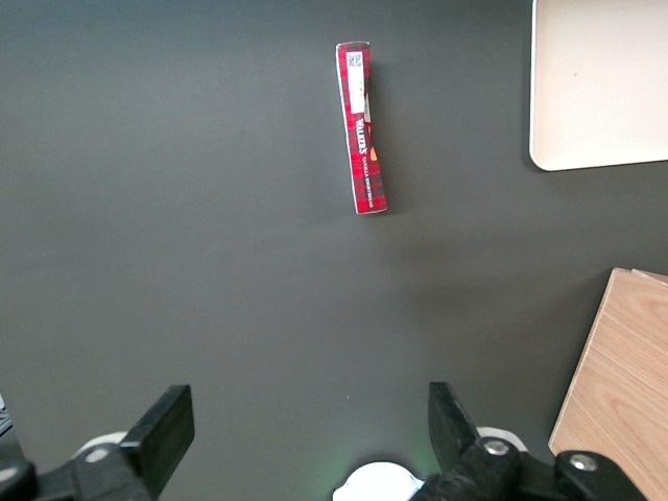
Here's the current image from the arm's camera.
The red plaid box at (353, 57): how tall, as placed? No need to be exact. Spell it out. Four inches
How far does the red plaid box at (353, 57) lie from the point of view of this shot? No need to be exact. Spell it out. Twenty inches
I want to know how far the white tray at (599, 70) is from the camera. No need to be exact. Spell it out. Twenty-three inches
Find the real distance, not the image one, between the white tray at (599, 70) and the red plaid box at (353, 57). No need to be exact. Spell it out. Fifteen inches
